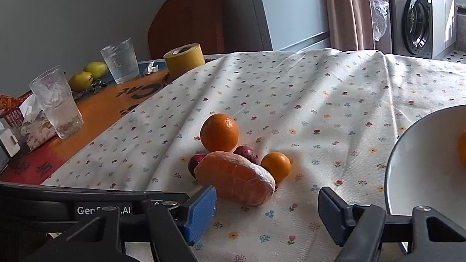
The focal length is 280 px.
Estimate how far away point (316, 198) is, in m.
0.211
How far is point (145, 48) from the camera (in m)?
1.232
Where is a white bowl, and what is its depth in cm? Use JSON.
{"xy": [425, 139], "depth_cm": 19.8}
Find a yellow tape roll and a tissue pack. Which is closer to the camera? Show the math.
Yellow tape roll: at (184, 57), depth: about 51.8 cm
Tissue pack: at (36, 128), depth: about 41.7 cm
Compare the depths: 41.7 < 51.8
Closer to the camera: tissue pack
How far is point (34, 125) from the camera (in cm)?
41.4
